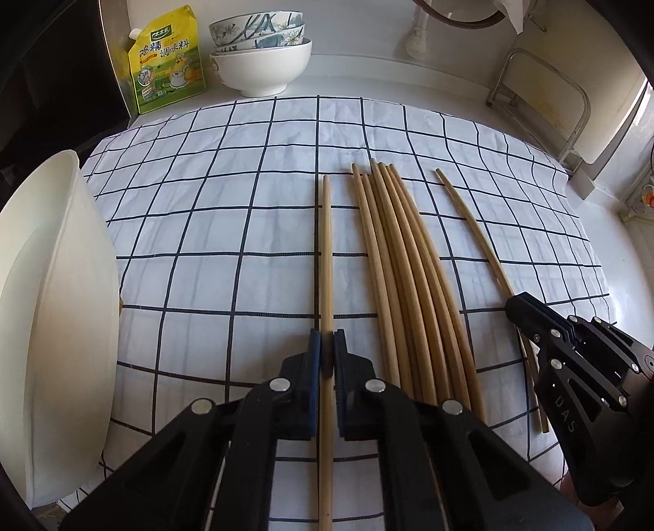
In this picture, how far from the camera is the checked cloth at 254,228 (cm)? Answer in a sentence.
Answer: The checked cloth at 254,228 is at a depth of 15.9 cm.
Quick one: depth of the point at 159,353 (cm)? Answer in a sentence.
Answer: From the viewpoint of this photo, the point at 159,353 is 11.7 cm away.
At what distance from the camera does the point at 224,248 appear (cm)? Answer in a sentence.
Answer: From the lens, the point at 224,248 is about 15.1 cm away.
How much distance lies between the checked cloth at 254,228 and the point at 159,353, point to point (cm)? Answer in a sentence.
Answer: A straight line from the checked cloth at 254,228 to the point at 159,353 would be 10.1 cm long.
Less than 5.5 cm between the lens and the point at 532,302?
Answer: no
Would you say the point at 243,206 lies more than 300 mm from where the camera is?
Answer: no
